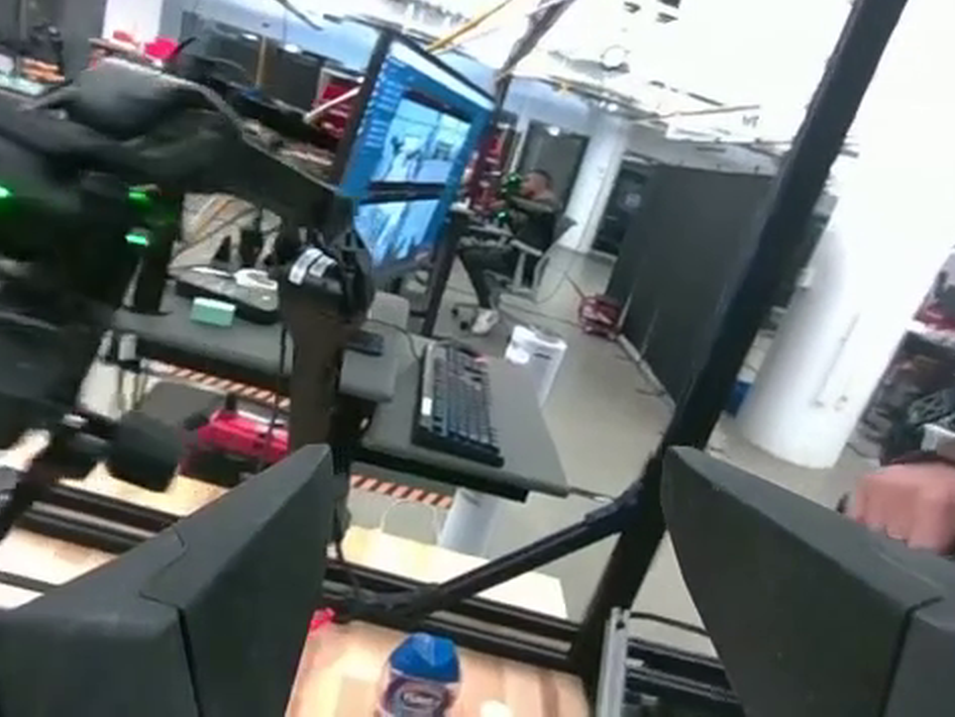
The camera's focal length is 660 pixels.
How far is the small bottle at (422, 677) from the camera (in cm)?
62.4
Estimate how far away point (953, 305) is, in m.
4.573
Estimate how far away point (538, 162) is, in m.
5.125
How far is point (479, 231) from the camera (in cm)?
398.4
